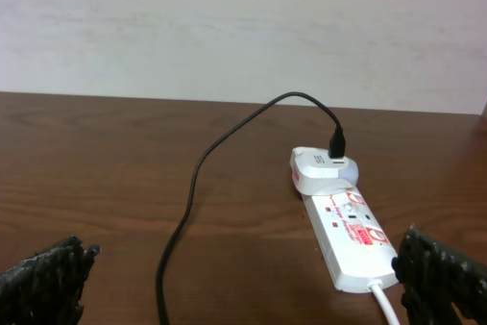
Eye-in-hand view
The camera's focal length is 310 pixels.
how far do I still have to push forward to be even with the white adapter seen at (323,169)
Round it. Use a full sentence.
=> Along where the gripper points, the separation between its tips and the white adapter seen at (323,169) is 23 centimeters.
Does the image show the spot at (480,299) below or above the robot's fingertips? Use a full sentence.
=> The spot at (480,299) appears below the robot's fingertips in the image.
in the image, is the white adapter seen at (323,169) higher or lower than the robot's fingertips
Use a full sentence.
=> The white adapter seen at (323,169) is higher in the image.
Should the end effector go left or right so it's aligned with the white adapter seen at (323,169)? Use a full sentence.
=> The white adapter seen at (323,169) is positioned to the gripper's right.
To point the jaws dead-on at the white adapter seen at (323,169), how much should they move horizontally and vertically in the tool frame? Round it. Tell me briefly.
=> Move the gripper 10 centimeters right and 9 centimeters down.
